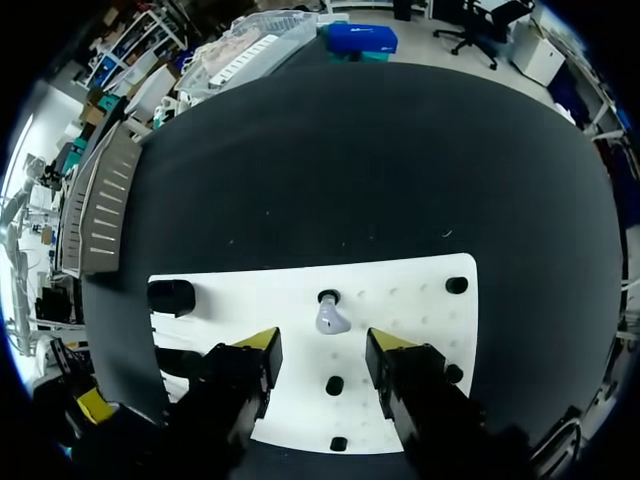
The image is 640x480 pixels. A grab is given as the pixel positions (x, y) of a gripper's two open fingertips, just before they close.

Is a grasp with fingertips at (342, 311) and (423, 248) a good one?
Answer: No

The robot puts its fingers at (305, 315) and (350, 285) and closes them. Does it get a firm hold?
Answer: Yes

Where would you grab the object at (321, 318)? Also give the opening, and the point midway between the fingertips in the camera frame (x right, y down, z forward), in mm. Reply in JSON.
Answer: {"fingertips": [[309, 324], [359, 292]], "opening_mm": 36, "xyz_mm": [5, 34, 122]}

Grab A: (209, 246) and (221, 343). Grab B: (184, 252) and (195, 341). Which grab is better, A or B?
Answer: B

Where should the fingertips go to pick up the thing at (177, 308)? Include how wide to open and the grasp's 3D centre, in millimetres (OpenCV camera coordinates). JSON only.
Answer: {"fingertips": [[175, 267], [180, 324]], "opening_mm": 51, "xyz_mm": [-129, 40, 150]}

